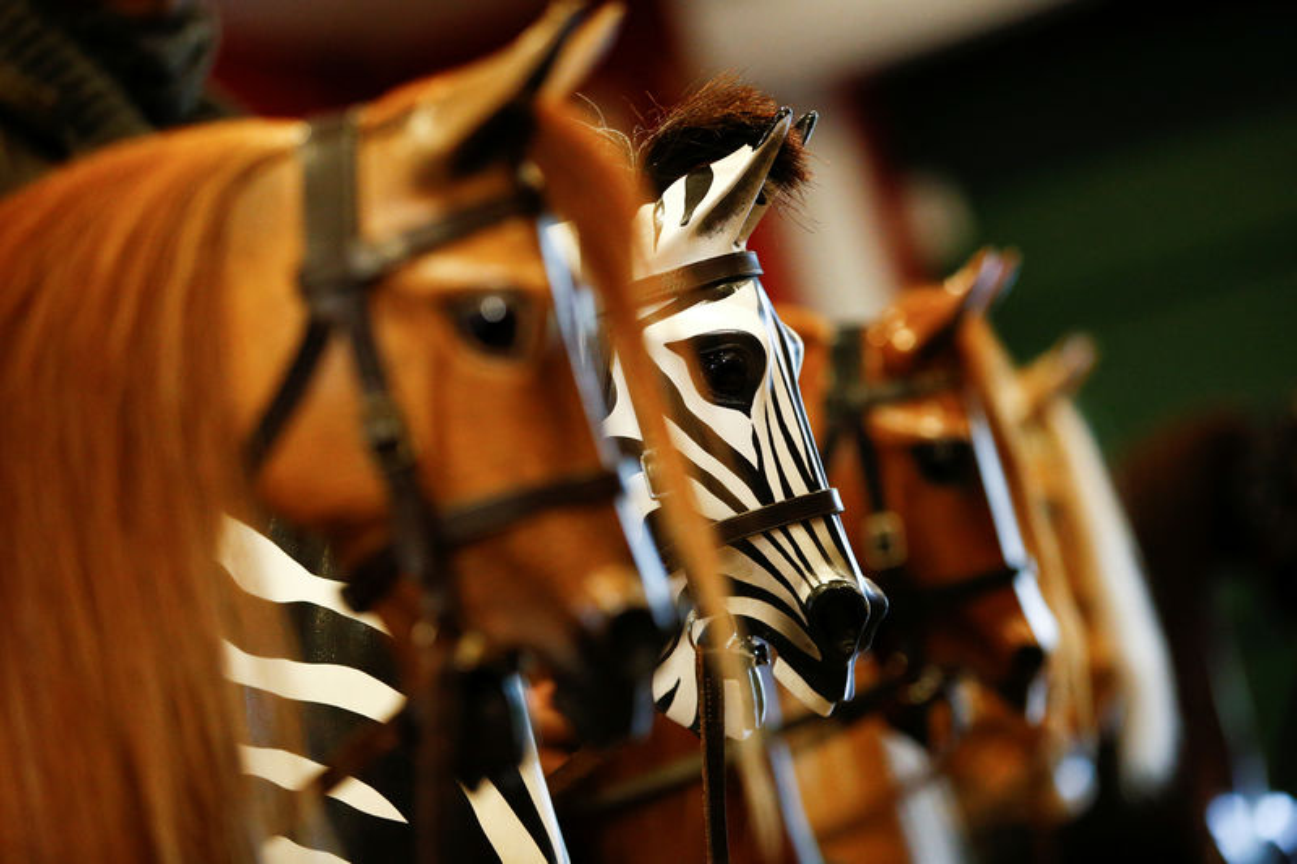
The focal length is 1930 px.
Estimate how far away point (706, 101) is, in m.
1.06
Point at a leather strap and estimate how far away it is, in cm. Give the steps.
Position in the image: (526, 506)
Edges: (441, 530), (620, 479)
Apparent size = √((620 - 441)² + (530 - 479)²) = 186 px
Physical size ≈ 8.5 cm
Distance = focal length · physical size / apparent size = 1930 · 8.5 / 186 = 88.2 cm
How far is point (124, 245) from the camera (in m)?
0.92
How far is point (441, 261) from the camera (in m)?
0.90
